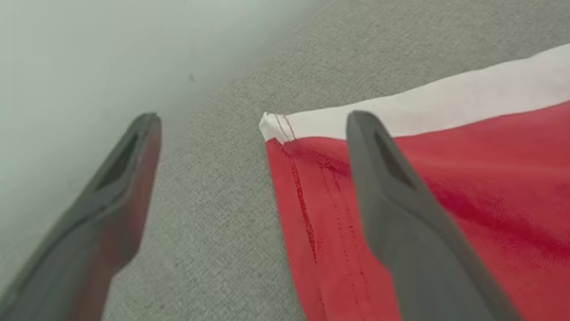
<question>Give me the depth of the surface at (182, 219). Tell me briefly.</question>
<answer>Approximately 26.5cm.</answer>
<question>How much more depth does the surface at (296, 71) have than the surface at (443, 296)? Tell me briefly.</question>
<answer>Something like 26.7cm.</answer>
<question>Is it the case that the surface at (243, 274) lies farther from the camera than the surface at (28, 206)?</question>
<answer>No.</answer>
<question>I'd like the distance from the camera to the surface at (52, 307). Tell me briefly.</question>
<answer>Maybe 6.6cm.</answer>
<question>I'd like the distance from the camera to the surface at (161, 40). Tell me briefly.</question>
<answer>I'd estimate 43.0cm.</answer>
